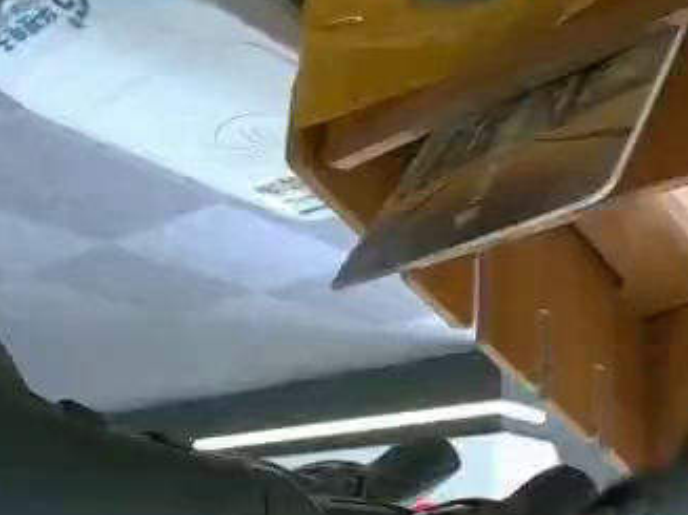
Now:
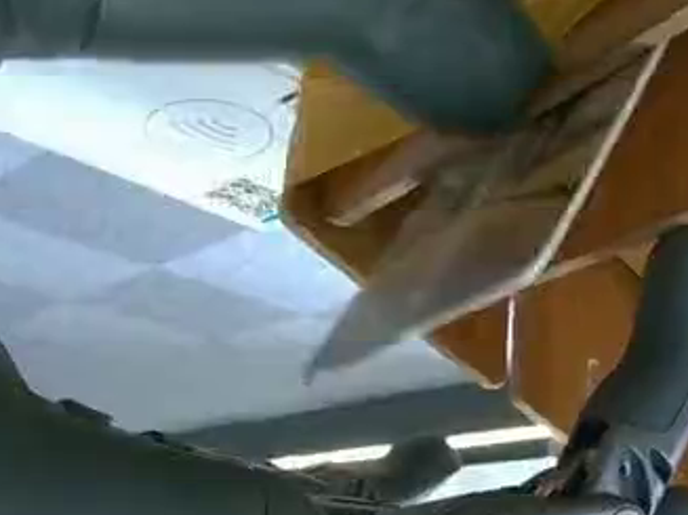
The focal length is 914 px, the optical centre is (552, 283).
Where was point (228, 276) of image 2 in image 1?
[182, 255]
